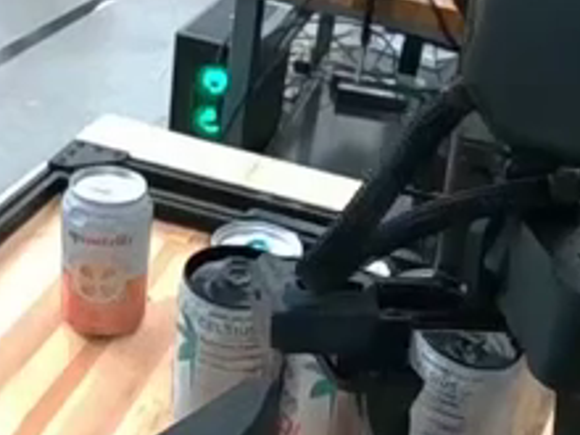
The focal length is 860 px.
The photo places the spot at pixel (402,370) at a depth of 28.0 centimeters.
A string stretched from the spot at pixel (270,67) to the spot at pixel (14,59) would measure 143.1 centimeters.
Looking at the spot at pixel (14,59) and the spot at pixel (562,143), the camera sits closer to the spot at pixel (562,143).
From the lens, the spot at pixel (270,67) is about 224.8 centimeters away.
The vector from the spot at pixel (562,143) to the spot at pixel (528,249) has a length of 5.3 centimeters.
The photo places the spot at pixel (388,278) at a depth of 28.5 centimeters.
